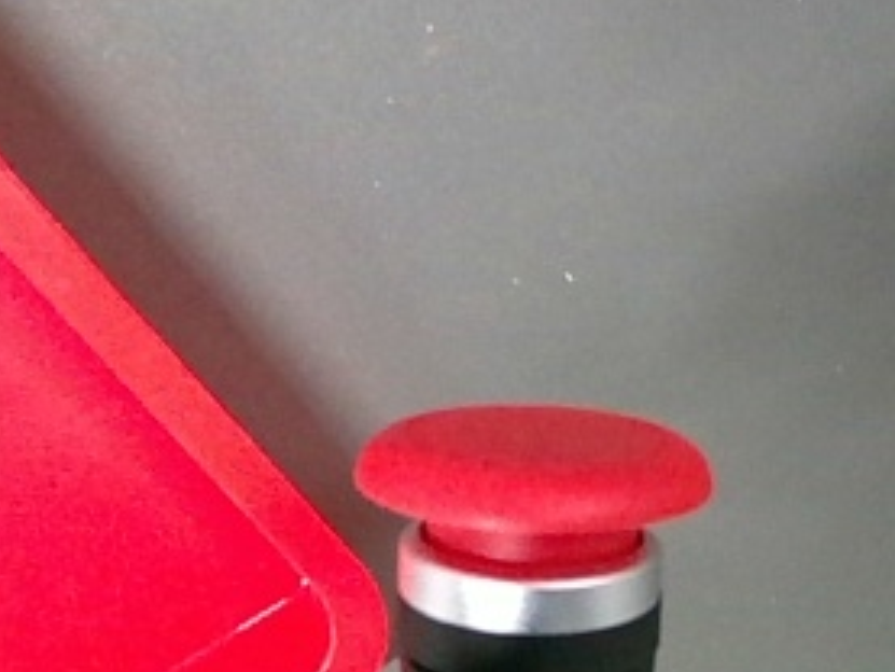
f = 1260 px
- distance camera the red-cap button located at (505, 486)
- Looks like 12.3 centimeters.
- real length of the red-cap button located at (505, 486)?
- Best guess, 3.7 centimeters.
